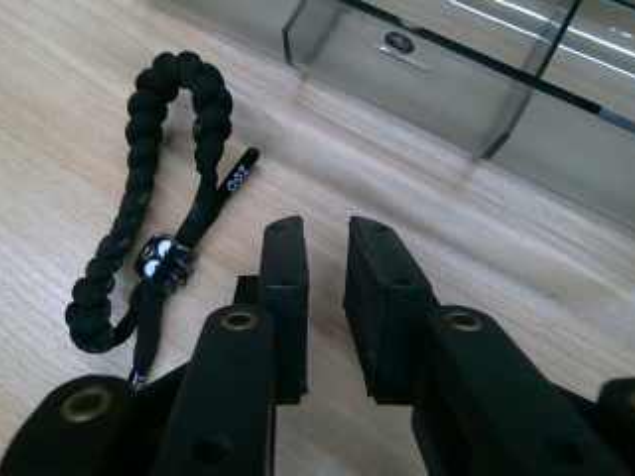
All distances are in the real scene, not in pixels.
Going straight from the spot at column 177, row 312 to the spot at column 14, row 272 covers 5 cm.
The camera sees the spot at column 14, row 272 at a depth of 12 cm.
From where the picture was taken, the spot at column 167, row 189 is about 13 cm away.
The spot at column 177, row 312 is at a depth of 12 cm.
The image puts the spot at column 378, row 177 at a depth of 13 cm.
